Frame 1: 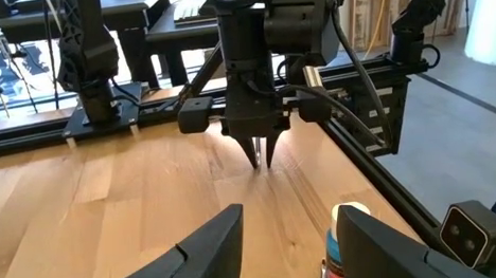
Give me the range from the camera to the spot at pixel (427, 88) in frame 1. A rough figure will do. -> The depth of the spot at pixel (427, 88) in frame 1 is 9 ft.
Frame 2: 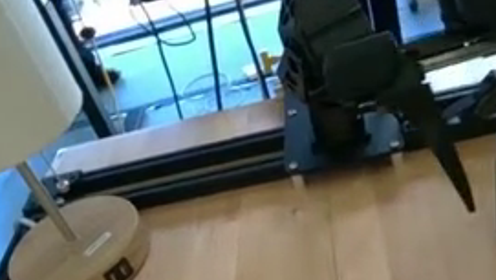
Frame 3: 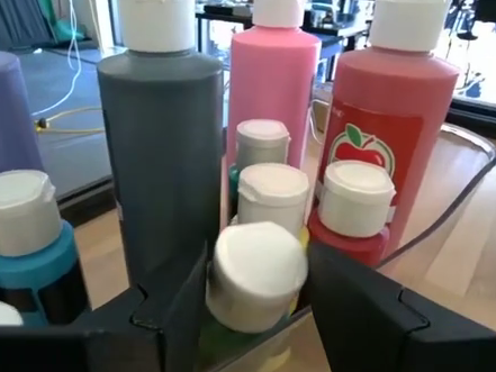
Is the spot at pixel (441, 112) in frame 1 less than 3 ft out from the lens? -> Nope
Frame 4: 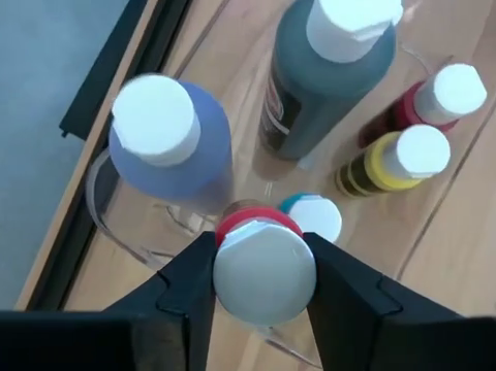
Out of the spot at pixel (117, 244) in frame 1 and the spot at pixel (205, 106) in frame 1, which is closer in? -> From the camera's viewpoint, the closer of the spot at pixel (117, 244) in frame 1 and the spot at pixel (205, 106) in frame 1 is the spot at pixel (117, 244) in frame 1.
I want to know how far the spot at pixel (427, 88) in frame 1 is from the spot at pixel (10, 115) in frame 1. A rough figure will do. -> The spot at pixel (427, 88) in frame 1 and the spot at pixel (10, 115) in frame 1 are 9 ft apart.
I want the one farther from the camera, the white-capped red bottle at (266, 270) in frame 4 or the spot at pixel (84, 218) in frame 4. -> Of the white-capped red bottle at (266, 270) in frame 4 and the spot at pixel (84, 218) in frame 4, the more distant from the viewpoint is the spot at pixel (84, 218) in frame 4.
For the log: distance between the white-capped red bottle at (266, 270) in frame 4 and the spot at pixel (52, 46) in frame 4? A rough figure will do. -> In the real scene, the white-capped red bottle at (266, 270) in frame 4 and the spot at pixel (52, 46) in frame 4 are separated by 5 ft, point to point.
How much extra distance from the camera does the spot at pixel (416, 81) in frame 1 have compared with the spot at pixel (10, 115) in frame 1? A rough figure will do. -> Compared with the spot at pixel (10, 115) in frame 1, the spot at pixel (416, 81) in frame 1 is farther from the lens by 2 ft.
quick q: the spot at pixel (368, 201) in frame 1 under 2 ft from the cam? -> Yep
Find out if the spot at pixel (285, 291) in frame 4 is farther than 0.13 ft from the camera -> Yep
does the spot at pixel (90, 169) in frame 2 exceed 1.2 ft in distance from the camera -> Yep
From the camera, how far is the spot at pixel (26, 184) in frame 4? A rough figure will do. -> The distance between the camera and the spot at pixel (26, 184) in frame 4 comes out to 4 ft.
